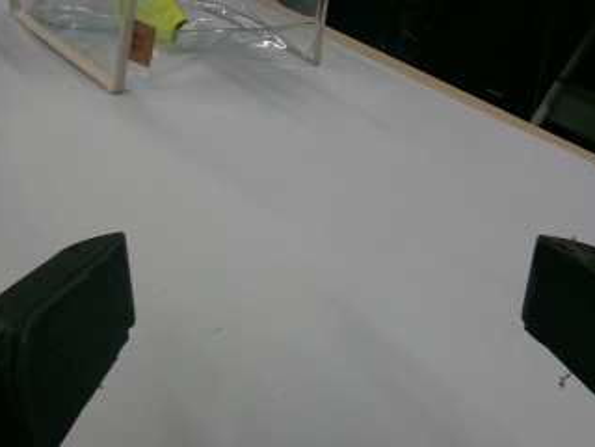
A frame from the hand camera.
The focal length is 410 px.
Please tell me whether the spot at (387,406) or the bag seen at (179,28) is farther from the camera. bag seen at (179,28)
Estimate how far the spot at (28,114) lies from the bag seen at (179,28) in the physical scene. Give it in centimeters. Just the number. 18
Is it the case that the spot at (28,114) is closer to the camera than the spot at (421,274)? No.
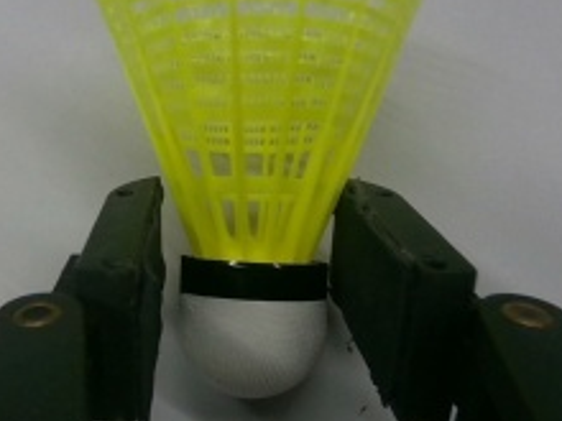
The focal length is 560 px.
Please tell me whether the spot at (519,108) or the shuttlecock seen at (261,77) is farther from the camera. spot at (519,108)
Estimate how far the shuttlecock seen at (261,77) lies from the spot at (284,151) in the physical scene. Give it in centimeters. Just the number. 1
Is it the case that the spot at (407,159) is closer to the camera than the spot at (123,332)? No.
